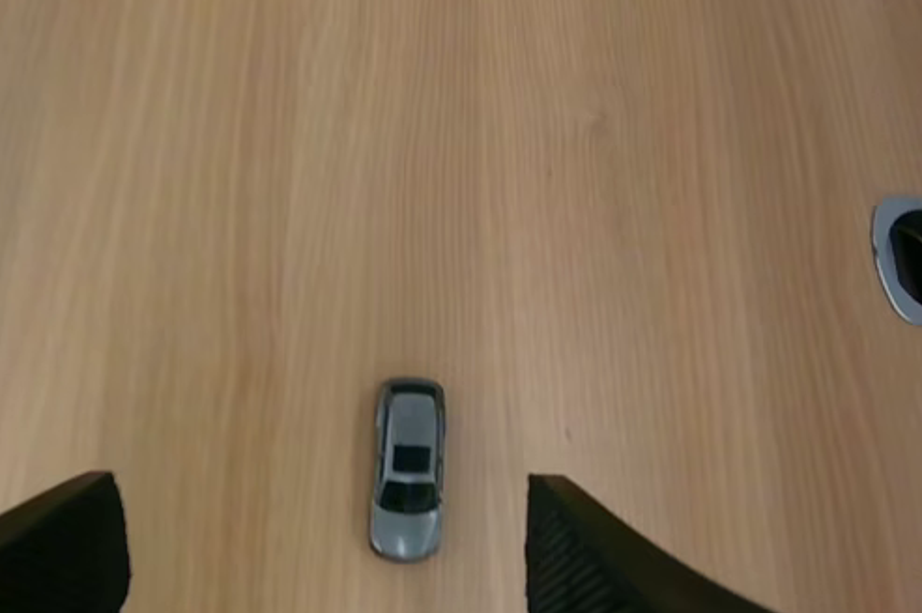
**Question:** How long is it, the car (centimeters)? Round it.
**Answer:** About 7 centimetres

**Question:** Does the car surpass 4 centimetres in width? True or false?
**Answer:** False

**Question:** Find the distance between the car and the camera. I need it in centimeters. Round it.
**Answer:** About 27 centimetres

